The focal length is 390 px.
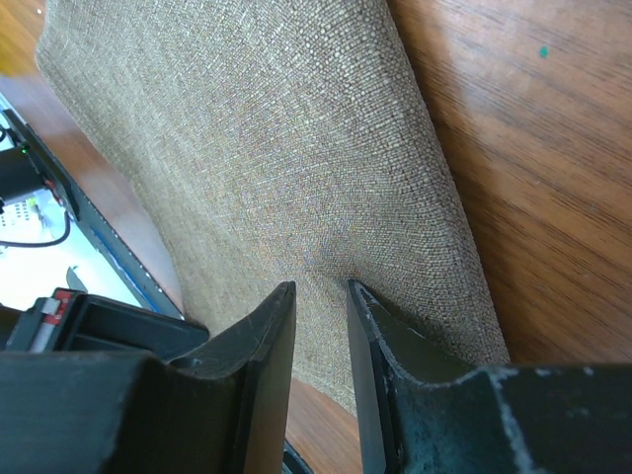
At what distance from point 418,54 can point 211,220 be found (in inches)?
5.88

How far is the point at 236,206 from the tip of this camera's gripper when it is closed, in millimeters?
62

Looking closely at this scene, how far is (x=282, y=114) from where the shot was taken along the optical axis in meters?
0.128

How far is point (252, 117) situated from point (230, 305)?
14.7cm

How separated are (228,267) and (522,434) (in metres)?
0.210

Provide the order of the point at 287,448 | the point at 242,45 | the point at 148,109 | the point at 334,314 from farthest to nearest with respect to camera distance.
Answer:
1. the point at 287,448
2. the point at 148,109
3. the point at 334,314
4. the point at 242,45

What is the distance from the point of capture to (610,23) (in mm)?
65

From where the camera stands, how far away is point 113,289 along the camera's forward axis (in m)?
0.619

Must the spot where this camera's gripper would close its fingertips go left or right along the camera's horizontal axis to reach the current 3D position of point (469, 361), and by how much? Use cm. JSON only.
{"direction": "right", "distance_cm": 4.5}

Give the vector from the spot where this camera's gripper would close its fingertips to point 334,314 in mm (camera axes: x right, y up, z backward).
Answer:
(6, -13, -17)

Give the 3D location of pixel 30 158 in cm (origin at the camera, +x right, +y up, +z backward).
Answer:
(-39.6, 11.4, -51.6)

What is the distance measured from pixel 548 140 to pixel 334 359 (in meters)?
0.134

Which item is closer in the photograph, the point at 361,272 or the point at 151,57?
the point at 361,272

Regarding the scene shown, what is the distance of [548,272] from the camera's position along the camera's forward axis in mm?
93

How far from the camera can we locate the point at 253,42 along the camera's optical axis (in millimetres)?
122

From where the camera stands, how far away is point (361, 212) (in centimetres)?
12.3

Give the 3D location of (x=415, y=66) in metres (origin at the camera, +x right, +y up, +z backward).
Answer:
(0.022, 0.042, -0.093)

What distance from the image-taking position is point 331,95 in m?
0.109

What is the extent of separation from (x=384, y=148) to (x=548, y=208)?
4.2cm

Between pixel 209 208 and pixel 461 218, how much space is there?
14.3cm

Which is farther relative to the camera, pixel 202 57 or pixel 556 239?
pixel 202 57

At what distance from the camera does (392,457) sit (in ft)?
0.219

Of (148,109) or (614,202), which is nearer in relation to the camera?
(614,202)

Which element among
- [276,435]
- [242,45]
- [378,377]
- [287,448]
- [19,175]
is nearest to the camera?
[378,377]

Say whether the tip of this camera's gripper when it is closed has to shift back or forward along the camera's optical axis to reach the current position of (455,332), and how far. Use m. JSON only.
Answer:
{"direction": "back", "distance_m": 0.034}

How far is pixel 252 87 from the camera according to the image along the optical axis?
0.438ft

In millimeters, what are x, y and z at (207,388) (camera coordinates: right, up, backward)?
(-13, -16, -43)
